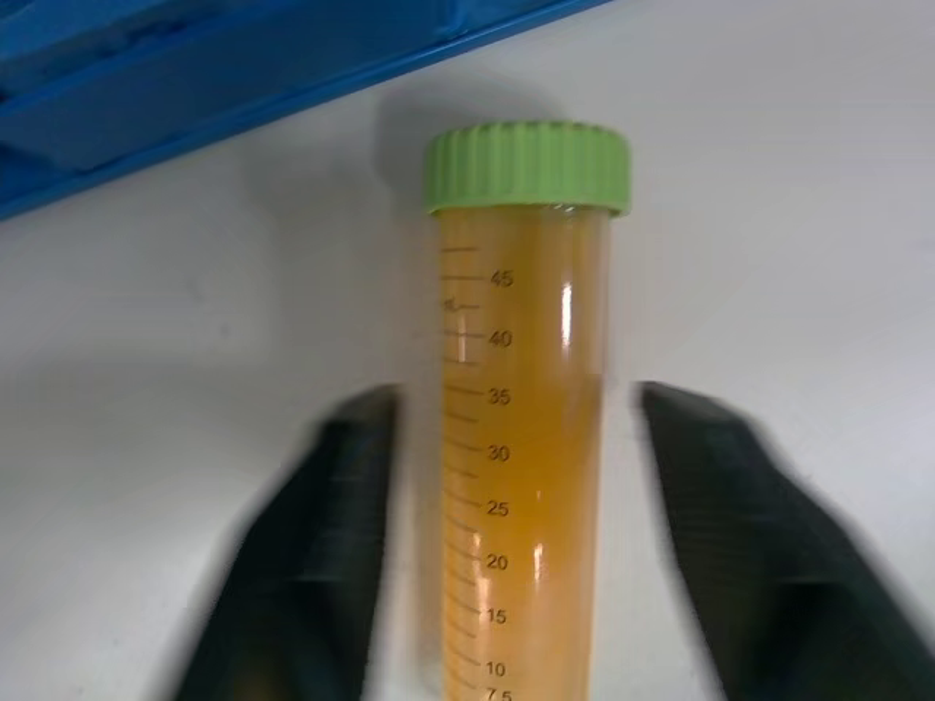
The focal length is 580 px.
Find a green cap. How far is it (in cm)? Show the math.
Position in the image: (494, 164)
Endpoints: (427, 166), (628, 168)
Apparent size = √((628 - 427)² + (168 - 166)²) = 201 px
True size ≈ 3.4 cm
Depth = focal length · true size / apparent size = 580 · 3.4 / 201 = 9.8 cm
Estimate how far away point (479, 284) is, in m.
0.097
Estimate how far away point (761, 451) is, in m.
0.078
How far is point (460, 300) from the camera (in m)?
0.100
